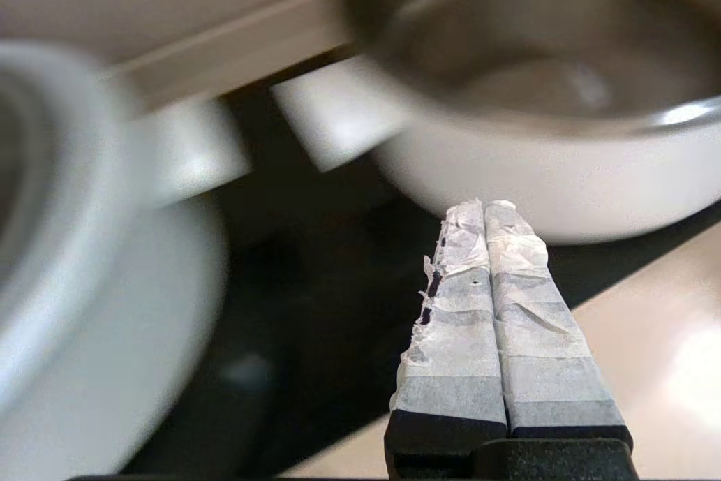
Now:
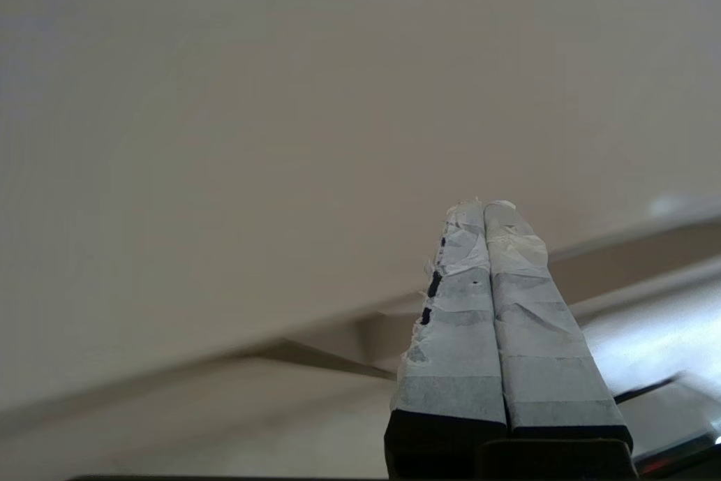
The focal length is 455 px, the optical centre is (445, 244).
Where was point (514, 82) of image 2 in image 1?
out of view
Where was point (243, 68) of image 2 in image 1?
out of view
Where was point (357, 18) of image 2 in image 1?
out of view
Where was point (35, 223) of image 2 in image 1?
out of view
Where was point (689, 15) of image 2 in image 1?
out of view
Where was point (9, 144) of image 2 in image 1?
out of view
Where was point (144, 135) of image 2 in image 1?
out of view
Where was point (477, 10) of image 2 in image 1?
out of view
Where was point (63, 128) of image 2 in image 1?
out of view
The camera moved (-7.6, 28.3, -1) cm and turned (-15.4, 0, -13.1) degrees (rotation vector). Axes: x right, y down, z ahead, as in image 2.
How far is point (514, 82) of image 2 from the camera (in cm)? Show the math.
Match in image 1: out of view, so can't triangulate
Estimated depth ≈ 23.7 cm
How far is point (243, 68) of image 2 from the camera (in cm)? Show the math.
Match in image 1: out of view, so can't triangulate
Estimated depth ≈ 23.7 cm
